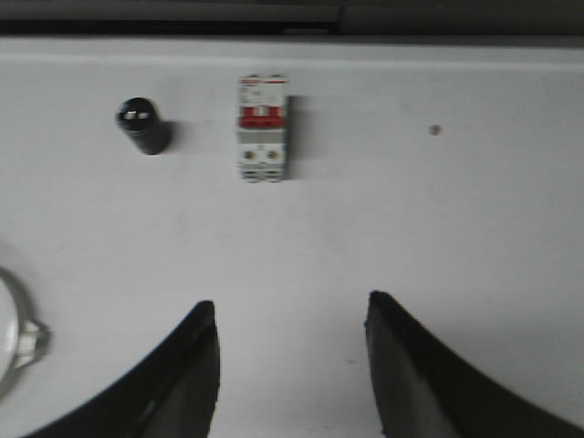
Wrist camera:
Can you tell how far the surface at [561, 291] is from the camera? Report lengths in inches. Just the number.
14.1
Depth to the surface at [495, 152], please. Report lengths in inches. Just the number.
15.4
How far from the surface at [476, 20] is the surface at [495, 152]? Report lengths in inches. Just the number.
4.8
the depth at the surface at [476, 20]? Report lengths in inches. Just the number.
15.9
